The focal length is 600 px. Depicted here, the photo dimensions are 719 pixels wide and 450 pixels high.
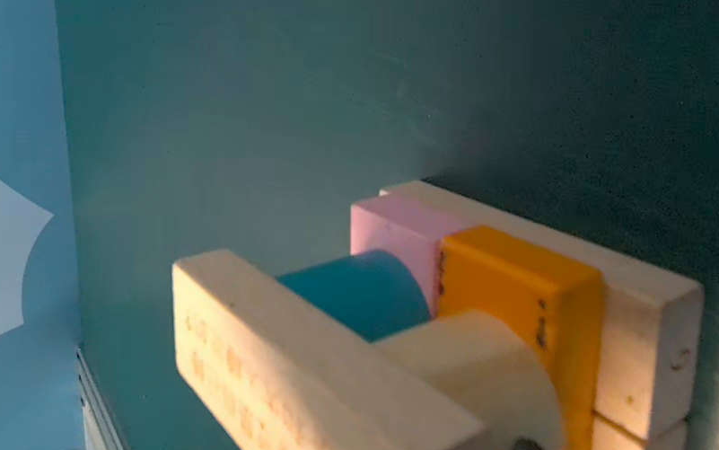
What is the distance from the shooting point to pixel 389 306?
0.427ft

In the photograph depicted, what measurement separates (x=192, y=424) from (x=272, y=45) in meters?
0.254

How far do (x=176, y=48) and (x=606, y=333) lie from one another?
25.9 cm

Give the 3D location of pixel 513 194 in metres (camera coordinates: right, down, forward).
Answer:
(0.035, -0.008, 0.148)

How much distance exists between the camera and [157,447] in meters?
0.477

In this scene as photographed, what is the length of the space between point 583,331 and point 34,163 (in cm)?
66.1

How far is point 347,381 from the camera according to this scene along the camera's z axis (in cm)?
9.3

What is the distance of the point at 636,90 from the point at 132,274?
1.363 ft

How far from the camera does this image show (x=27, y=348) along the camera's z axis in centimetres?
69.8

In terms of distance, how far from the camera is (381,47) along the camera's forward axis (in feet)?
0.571

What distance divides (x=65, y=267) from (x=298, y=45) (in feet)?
1.948

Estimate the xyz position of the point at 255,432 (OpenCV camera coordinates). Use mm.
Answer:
(-19, 33, 108)

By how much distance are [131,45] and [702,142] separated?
1.136 feet

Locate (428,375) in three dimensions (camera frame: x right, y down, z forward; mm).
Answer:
(10, 22, 106)

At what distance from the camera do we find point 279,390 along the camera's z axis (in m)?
0.099

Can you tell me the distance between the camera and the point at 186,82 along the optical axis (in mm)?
303

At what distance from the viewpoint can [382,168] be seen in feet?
0.605

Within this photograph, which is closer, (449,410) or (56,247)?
(449,410)

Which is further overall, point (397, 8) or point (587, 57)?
point (397, 8)

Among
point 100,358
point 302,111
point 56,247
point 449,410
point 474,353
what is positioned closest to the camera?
point 449,410

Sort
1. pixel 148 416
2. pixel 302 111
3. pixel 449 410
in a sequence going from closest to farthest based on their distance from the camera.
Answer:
pixel 449 410
pixel 302 111
pixel 148 416

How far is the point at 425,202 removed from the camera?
15.5cm
